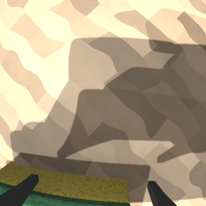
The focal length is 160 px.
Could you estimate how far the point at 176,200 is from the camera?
10.8cm

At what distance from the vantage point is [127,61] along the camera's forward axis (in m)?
0.105

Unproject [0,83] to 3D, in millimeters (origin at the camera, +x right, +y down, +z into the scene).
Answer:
(-85, -19, 111)

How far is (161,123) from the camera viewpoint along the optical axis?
105mm

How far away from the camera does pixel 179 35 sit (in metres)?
0.101

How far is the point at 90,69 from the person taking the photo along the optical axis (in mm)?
106

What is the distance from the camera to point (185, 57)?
10.2cm

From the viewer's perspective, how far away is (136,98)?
0.106 m

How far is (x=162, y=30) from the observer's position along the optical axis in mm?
102

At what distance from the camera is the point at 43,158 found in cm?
11.2

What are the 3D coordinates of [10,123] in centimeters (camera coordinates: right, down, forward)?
(-7.7, 1.5, 11.2)
